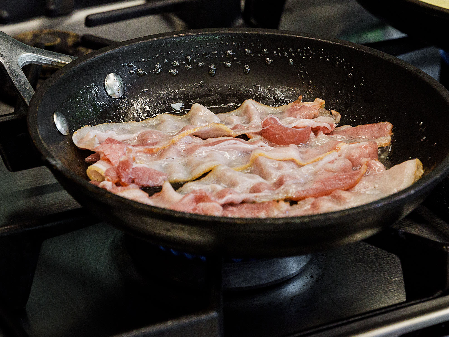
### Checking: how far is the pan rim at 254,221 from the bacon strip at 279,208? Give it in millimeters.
73 mm

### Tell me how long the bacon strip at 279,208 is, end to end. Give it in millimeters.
188 mm

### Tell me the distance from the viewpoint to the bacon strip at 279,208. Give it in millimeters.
713 mm

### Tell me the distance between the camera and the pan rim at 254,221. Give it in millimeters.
642 mm

